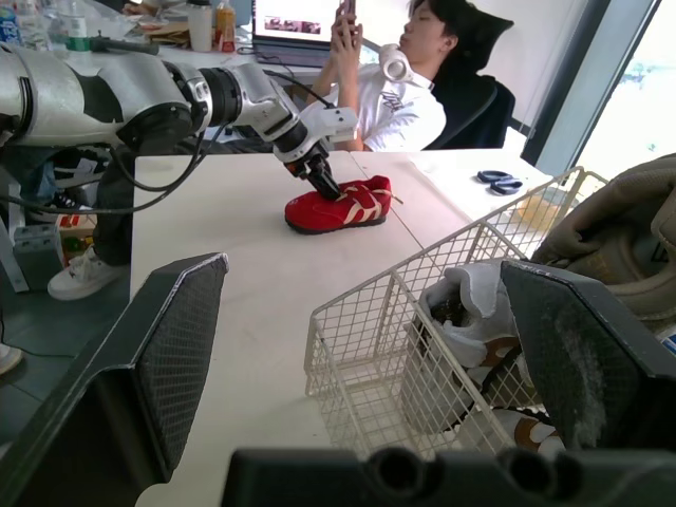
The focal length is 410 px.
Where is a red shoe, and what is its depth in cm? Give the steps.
Pixel: (362, 206)
Edges: (287, 220), (391, 197)
Size in the image = √((391 − 287)² + (220 − 197)²) = 107 px
Actual size ≈ 15.9 cm
Distance from the camera = focal length × actual size ÷ size in the image = 410 × 15.9 ÷ 107 = 60.9 cm
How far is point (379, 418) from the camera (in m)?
0.375
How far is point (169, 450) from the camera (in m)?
0.068
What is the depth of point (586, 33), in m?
0.997
